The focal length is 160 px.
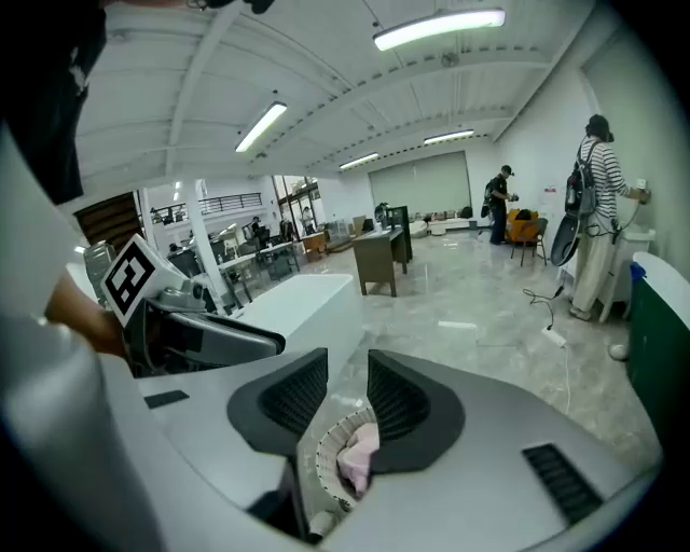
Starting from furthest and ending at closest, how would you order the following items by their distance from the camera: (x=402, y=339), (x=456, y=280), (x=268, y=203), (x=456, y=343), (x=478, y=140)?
(x=268, y=203) → (x=478, y=140) → (x=456, y=280) → (x=402, y=339) → (x=456, y=343)

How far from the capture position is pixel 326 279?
55.41 inches

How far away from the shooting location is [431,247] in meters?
3.552

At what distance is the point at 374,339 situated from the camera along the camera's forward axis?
1.354m

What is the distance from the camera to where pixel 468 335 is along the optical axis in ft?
3.520

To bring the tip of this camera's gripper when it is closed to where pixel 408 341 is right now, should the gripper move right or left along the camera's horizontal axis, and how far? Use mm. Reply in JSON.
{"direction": "right", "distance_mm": 508}

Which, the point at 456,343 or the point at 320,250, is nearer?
the point at 456,343

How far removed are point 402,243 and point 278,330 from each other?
7.137 ft

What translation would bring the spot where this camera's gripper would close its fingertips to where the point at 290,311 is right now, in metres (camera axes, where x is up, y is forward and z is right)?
(-0.210, 0.900, -0.356)

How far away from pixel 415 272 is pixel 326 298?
6.181 feet

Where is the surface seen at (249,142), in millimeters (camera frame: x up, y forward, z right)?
(1965, 1919, -1497)

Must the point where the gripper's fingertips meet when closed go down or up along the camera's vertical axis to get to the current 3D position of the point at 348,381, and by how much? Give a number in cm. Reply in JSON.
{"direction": "down", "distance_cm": 71.7}

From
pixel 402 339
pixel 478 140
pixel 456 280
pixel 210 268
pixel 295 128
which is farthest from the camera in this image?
pixel 478 140

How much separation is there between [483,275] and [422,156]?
170.93 inches

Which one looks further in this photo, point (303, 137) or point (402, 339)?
point (303, 137)

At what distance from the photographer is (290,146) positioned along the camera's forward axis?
2.996 metres

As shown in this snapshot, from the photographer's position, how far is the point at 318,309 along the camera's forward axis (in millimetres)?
952

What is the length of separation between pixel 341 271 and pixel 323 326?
2411 mm

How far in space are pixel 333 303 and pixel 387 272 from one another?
0.992 metres

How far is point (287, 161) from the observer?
3.725 metres

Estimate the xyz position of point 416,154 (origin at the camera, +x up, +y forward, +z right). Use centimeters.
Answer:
(360.2, 424.9, 217.3)

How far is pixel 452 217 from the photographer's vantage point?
14.993 feet

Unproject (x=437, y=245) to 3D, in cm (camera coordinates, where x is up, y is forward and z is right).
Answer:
(60.6, 364.5, 218.5)

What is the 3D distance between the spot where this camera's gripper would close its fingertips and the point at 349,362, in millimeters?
1251

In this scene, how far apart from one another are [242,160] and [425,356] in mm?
4644

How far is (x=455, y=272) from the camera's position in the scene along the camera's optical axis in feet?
6.961

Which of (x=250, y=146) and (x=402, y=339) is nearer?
(x=402, y=339)
